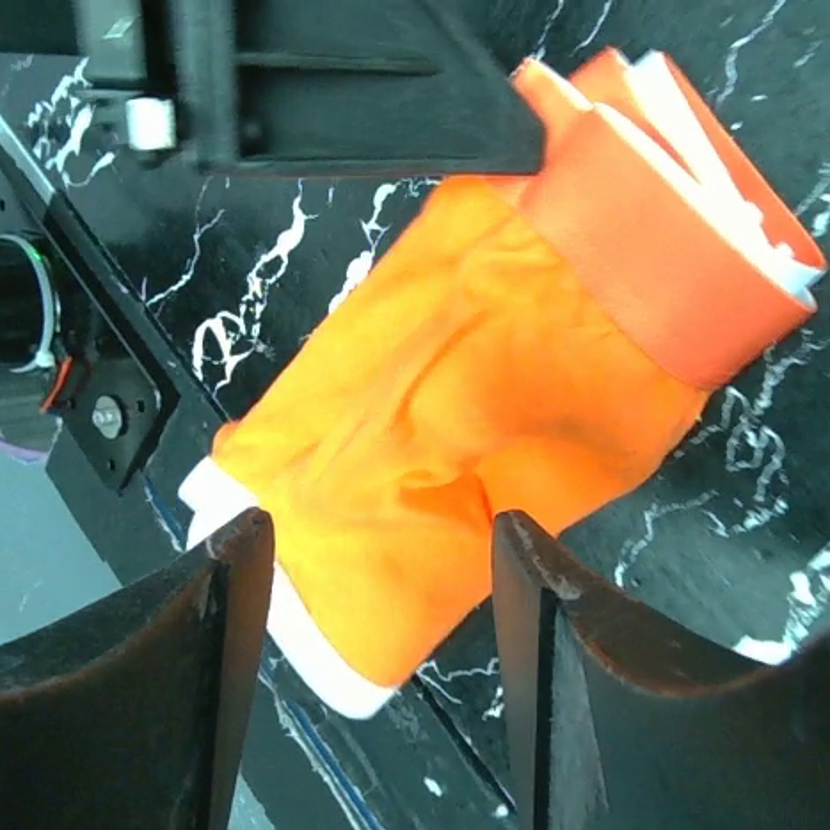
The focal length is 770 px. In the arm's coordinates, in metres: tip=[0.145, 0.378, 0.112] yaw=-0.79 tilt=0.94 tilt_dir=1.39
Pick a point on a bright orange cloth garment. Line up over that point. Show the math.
Bright orange cloth garment: at (498, 386)
Where the gripper would land: (552, 467)
Error right in the picture ~ -0.013 m
Error up in the picture ~ 0.021 m
Picture right, in the arm's axes = (cos(yaw), sin(yaw)) = (cos(-0.79), sin(-0.79)) = (0.704, -0.710)
Picture up, in the arm's axes = (-sin(yaw), cos(yaw)) = (0.710, 0.704)
Move = error right * picture right + error up * picture up = -0.013 * (0.704, -0.710) + 0.021 * (0.710, 0.704) = (0.006, 0.024) m
Goal = tip + move = (0.145, 0.378) + (0.006, 0.024) = (0.151, 0.402) m
Length of the move = sqrt(0.006**2 + 0.024**2) = 0.025 m
Lined up already (within 0.02 m)? 0.025 >= 0.02, so no
